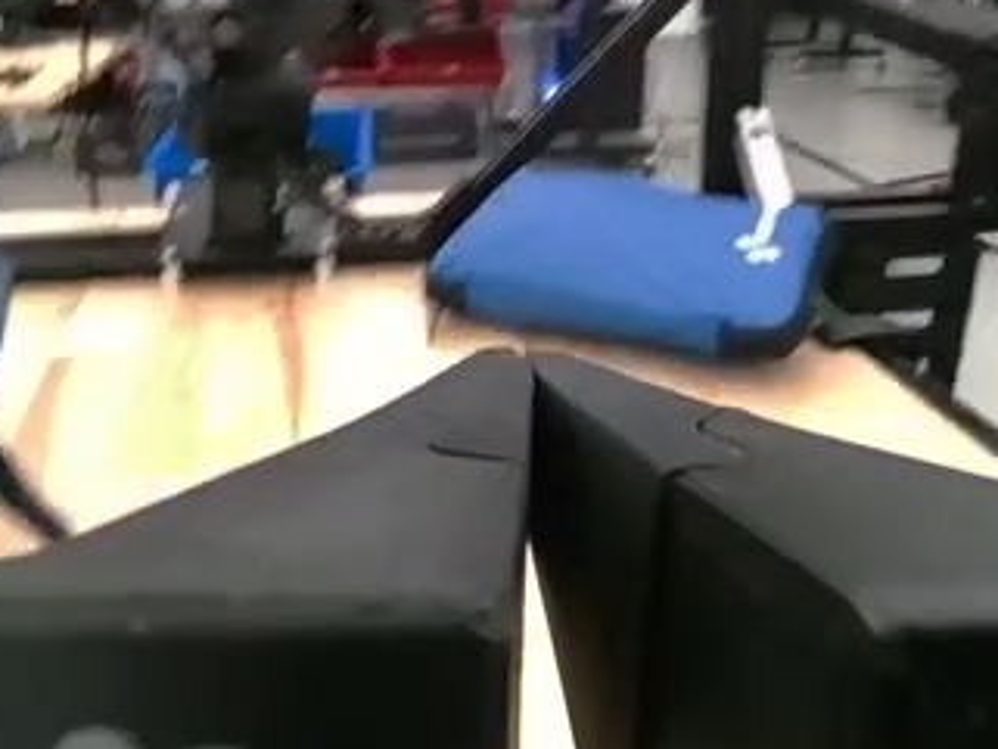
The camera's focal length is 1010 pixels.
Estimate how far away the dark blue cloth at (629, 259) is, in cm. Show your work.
Real size ~ 21.9 cm
Endpoints: (454, 233), (814, 287)
Size in pixels = sqrt((814 - 454)**2 + (287 - 233)**2) = 364 px
Distance = focal length * real size / size in pixels = 1010 * 21.9 / 364 = 60.8 cm
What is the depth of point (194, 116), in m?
0.69
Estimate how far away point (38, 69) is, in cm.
202.6
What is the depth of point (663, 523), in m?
0.07
